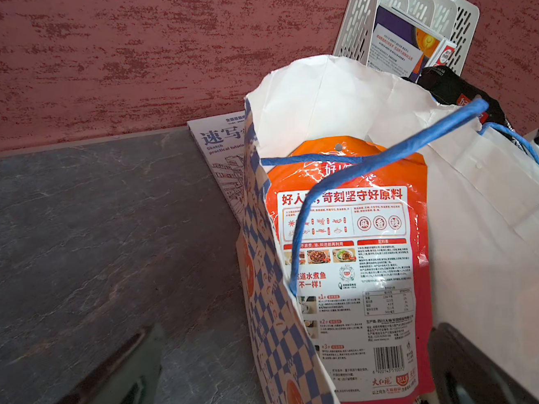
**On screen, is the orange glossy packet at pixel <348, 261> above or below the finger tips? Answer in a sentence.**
In the camera image, the orange glossy packet at pixel <348, 261> is above the finger tips.

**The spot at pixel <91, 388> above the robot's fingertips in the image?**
No.

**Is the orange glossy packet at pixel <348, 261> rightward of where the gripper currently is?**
Yes.

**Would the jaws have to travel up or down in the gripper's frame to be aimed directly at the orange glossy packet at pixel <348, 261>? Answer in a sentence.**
In the end effector's frame, the vertical direction toward the orange glossy packet at pixel <348, 261> is down.

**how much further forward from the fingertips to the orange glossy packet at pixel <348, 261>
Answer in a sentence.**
The approach depth from the fingertips to the orange glossy packet at pixel <348, 261> is about 17.4 cm.

